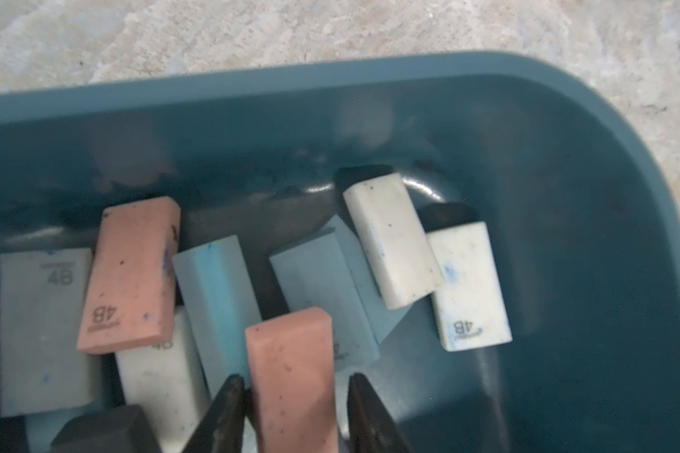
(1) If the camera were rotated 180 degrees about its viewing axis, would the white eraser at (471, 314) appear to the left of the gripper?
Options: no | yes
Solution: yes
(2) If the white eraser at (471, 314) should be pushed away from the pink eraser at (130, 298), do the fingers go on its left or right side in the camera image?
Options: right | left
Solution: left
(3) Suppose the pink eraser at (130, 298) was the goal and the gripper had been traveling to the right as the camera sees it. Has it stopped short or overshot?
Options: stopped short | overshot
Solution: overshot
